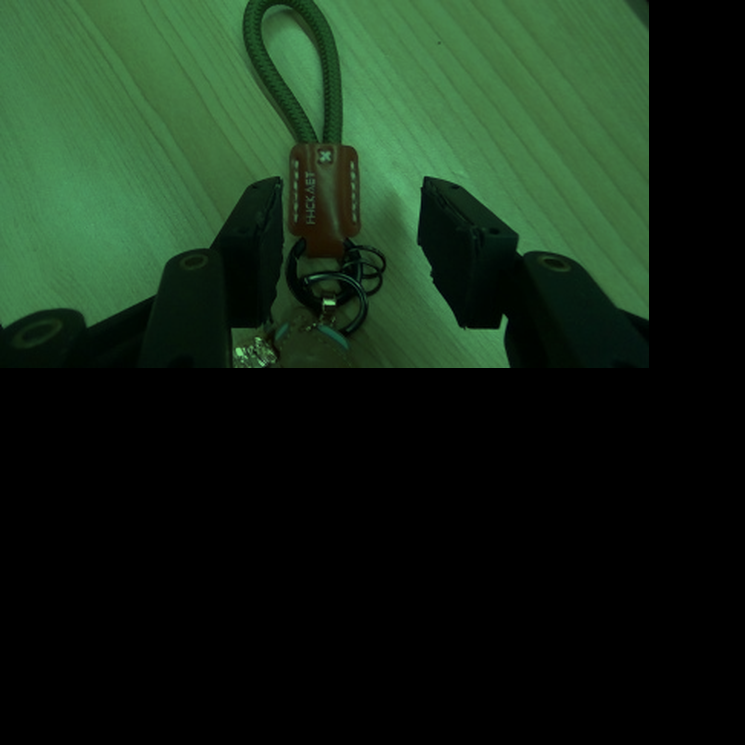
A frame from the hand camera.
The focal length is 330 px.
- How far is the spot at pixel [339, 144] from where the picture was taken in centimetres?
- 11.8 cm.
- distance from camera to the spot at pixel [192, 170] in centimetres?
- 12.8 cm.
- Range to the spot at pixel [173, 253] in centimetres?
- 12.5 cm.
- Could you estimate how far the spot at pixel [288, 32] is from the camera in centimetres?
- 13.3 cm.
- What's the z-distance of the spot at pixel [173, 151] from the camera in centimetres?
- 12.9 cm.
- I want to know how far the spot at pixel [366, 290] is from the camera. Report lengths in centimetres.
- 12.2 cm.
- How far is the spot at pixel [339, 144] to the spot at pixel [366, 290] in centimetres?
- 5.4 cm.
